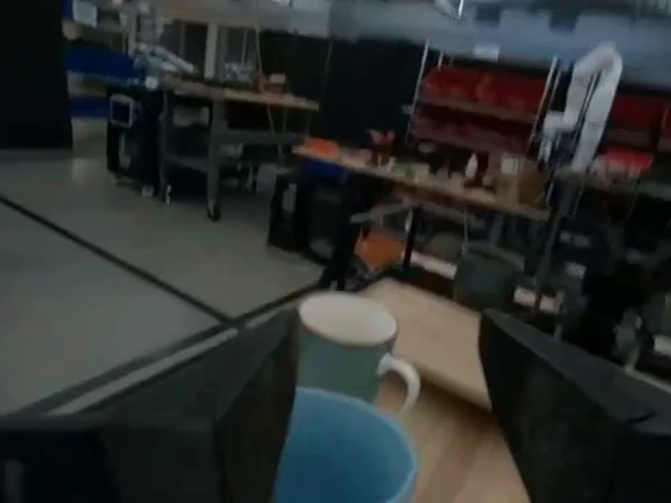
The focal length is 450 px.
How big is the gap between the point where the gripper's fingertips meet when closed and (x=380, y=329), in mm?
303

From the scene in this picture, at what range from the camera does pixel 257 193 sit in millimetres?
4752

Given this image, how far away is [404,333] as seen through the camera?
0.560 meters

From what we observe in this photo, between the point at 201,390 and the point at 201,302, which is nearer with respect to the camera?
the point at 201,390

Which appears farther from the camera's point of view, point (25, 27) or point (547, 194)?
point (25, 27)

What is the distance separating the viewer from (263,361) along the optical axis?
78 mm

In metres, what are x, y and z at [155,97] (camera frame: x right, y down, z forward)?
(-1.512, -1.302, 3.883)

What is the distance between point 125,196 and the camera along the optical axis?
397.8 cm

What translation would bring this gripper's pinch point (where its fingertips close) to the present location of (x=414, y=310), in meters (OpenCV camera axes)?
(0.095, 0.063, 0.519)

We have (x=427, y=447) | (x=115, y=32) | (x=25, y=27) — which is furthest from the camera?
(x=115, y=32)

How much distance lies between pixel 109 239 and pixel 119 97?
1645 mm

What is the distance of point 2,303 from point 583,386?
2.582 meters

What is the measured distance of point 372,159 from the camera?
3.324 m

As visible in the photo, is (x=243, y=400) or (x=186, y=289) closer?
(x=243, y=400)

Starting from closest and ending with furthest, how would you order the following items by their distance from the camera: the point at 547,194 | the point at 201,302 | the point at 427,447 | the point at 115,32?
the point at 427,447, the point at 201,302, the point at 547,194, the point at 115,32

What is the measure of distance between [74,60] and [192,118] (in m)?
1.267

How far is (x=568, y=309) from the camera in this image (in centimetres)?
74.5

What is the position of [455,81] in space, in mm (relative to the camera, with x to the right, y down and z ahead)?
(1092, -1549, 4092)

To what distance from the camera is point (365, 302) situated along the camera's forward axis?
1.486 ft

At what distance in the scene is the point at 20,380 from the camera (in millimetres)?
1662

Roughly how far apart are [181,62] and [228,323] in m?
2.781

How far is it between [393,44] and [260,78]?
1.313 metres

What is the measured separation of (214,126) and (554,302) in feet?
11.603

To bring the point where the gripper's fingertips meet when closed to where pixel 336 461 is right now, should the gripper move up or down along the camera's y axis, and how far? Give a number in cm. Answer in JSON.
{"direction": "down", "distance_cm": 8.7}

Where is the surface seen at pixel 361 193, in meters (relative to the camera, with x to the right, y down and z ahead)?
(0.182, -0.403, 3.159)

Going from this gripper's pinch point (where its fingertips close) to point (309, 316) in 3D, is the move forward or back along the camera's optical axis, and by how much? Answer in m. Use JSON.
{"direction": "forward", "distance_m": 0.299}

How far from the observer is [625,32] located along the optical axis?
11.514 feet
